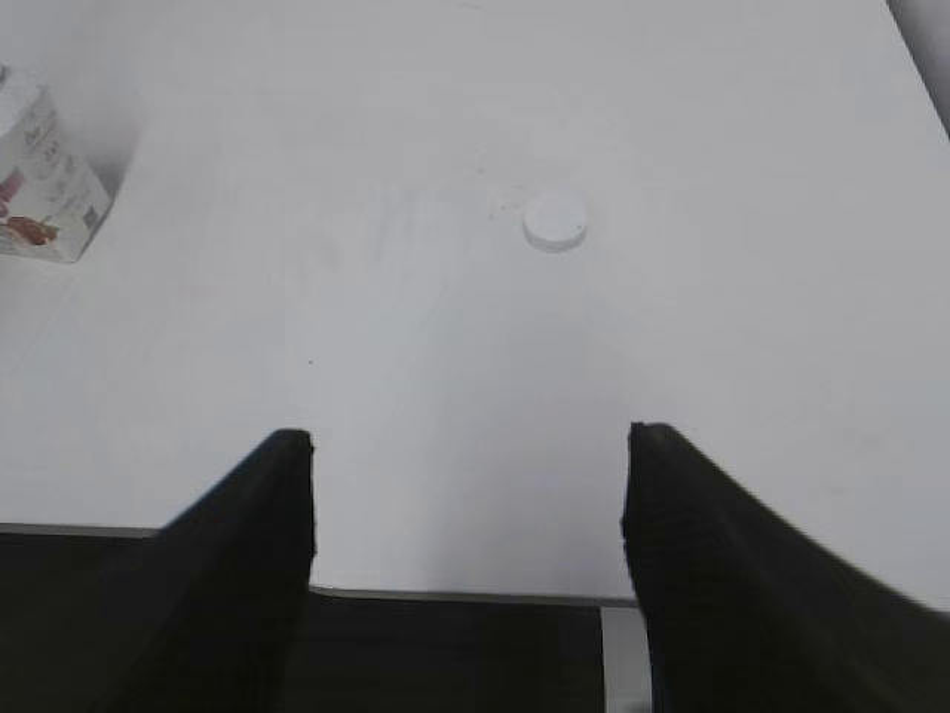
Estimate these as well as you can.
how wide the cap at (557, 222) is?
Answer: Around 4.0 centimeters.
